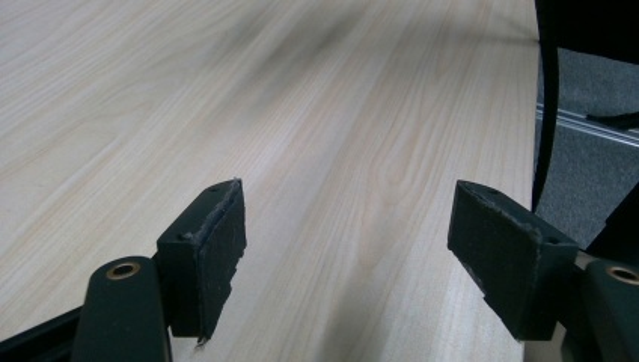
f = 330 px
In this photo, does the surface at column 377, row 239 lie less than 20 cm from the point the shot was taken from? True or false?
true
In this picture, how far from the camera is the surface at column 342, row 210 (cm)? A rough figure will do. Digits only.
17
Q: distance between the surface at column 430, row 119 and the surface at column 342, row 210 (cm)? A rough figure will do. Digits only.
9
